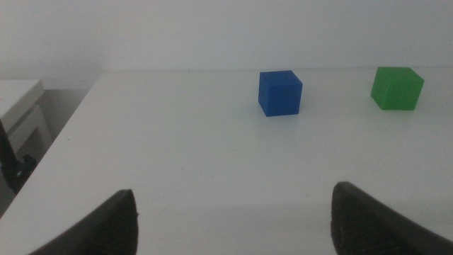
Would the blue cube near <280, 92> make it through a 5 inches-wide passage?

yes

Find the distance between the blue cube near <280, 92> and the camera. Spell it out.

eighteen inches

